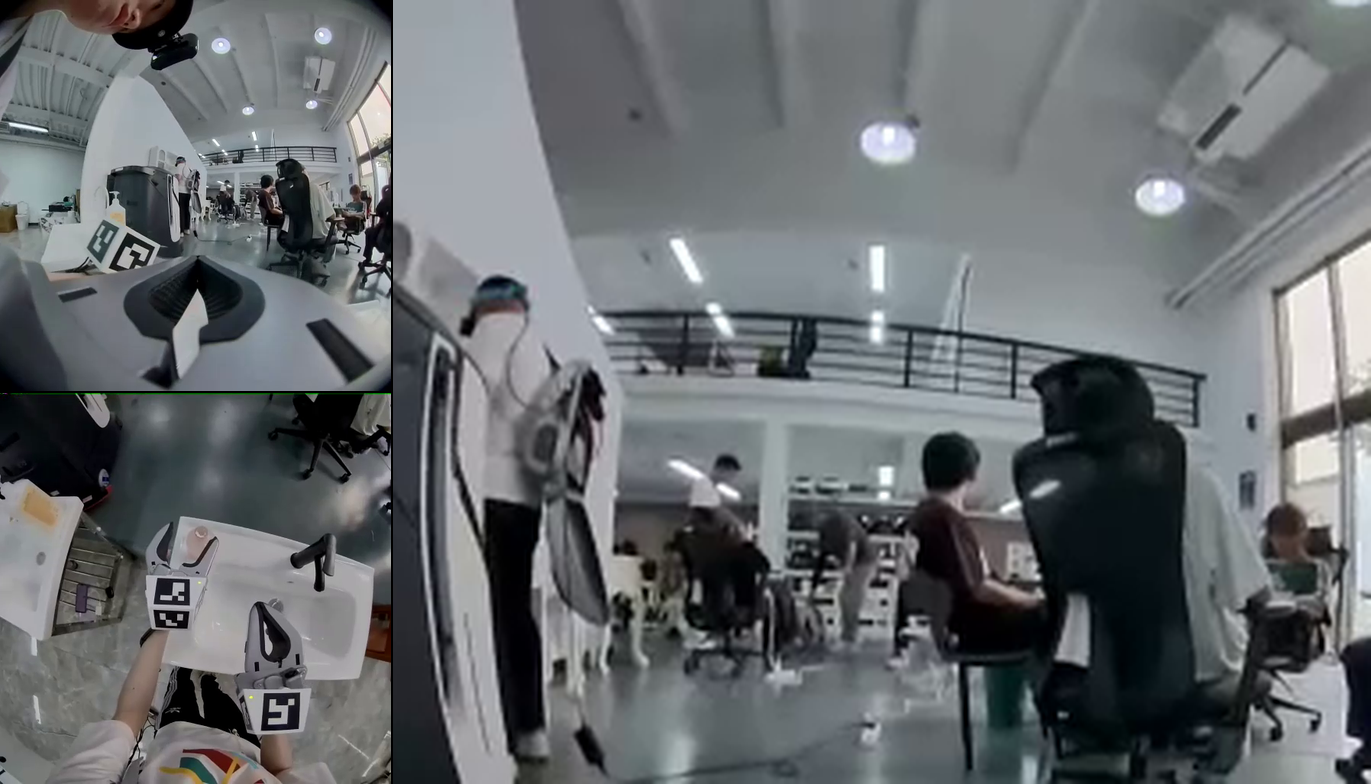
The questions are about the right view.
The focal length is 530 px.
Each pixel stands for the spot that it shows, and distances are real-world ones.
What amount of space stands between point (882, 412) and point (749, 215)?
2947 millimetres

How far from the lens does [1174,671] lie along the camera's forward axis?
873 mm

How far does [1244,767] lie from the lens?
52.48 inches

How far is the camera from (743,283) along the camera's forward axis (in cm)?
816.0

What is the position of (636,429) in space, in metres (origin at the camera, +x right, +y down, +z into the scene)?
(-2.960, 0.322, 6.656)

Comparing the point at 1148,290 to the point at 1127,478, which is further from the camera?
the point at 1148,290

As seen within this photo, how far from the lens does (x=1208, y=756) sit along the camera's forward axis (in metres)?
1.21

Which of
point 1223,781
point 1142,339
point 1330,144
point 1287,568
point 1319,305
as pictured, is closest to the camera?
point 1223,781

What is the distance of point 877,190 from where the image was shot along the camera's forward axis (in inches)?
274.82

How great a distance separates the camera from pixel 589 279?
26.514ft

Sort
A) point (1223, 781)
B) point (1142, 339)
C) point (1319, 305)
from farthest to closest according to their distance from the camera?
point (1142, 339)
point (1319, 305)
point (1223, 781)

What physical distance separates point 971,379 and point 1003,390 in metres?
0.41

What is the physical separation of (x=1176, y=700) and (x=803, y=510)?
18.996 ft

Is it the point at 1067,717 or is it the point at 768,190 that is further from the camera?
the point at 768,190

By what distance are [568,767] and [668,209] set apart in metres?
6.66

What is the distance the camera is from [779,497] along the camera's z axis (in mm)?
5941

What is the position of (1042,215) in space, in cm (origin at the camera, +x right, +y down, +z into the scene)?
(191.3, -230.9, 693.6)

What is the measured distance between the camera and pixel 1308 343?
5120 mm

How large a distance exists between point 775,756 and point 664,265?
24.174ft

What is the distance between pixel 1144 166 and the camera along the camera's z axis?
626.3 cm

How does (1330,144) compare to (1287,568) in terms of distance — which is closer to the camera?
(1287,568)

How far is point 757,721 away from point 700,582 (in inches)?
58.80

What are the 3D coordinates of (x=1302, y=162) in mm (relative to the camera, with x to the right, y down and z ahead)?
(4019, -2743, 4725)
